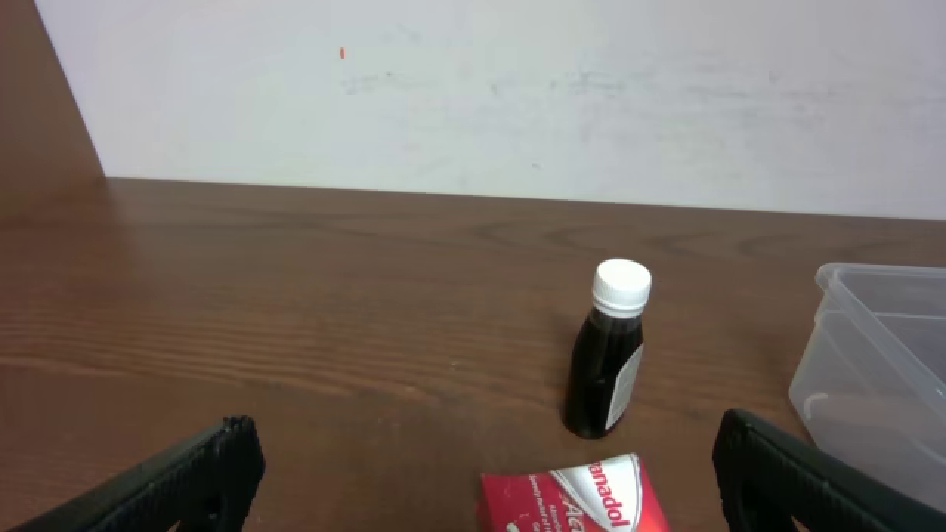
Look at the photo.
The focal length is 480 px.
### the bottle at 609,345 how wide
(Unit: millimeters) Tell me briefly.
38 millimetres or so.

### What's the white cap at 623,278's width in millimeters? Answer in a sentence.
It measures about 29 millimetres.

### Now find how far the red packet at 589,497 is from the white cap at 623,278. (Unit: millimeters) Tell me briefly.
Just about 110 millimetres.

### Estimate the camera's range to the red packet at 589,497. (Unit: millimeters) Answer in a sentence.
The camera is 228 millimetres from the red packet at 589,497.

